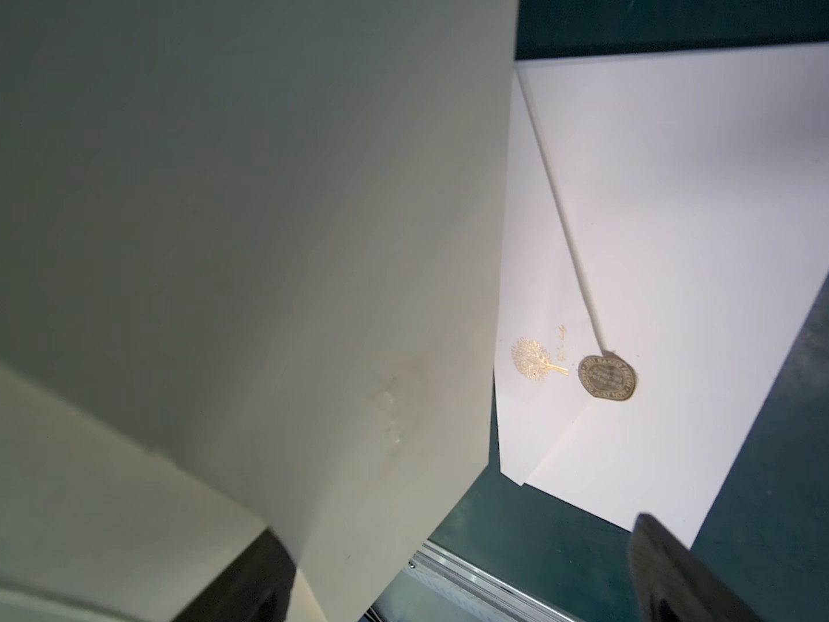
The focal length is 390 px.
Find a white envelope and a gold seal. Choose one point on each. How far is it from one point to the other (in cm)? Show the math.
White envelope: at (740, 239), depth ~ 11.8 cm
Gold seal: at (607, 377), depth ~ 17.1 cm
Gap in the image plane ~ 4.9 cm
Depth gap = 17.1 - 11.8 = 5.3 cm
Distance = sqrt(gap in the image plane**2 + depth gap**2) = sqrt(4.9**2 + 5.3**2) = 7.2 cm
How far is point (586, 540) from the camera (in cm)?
25.5
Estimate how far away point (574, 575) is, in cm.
29.0
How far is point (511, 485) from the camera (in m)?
0.266
